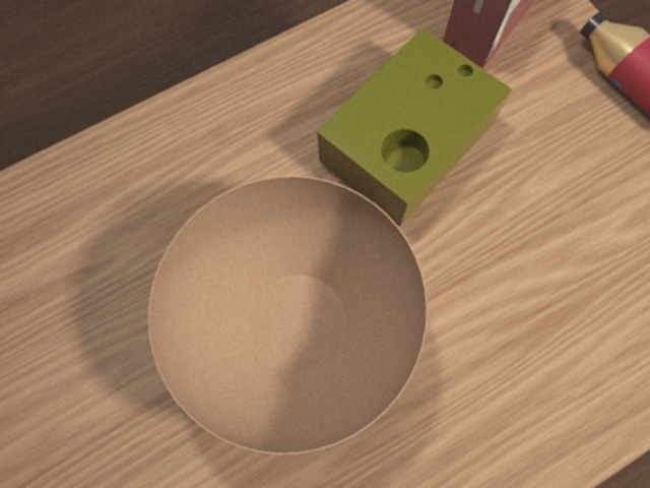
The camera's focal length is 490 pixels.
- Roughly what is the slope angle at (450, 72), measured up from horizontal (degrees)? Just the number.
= 0
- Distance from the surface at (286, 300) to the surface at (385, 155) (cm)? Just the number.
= 19.5
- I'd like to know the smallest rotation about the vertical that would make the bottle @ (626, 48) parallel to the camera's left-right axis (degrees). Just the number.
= 53
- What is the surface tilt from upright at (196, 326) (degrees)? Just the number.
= 35
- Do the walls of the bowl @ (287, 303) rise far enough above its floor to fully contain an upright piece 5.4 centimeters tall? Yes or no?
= yes
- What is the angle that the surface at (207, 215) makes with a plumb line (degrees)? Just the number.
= 8
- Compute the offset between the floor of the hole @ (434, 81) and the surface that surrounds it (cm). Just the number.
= 0.9
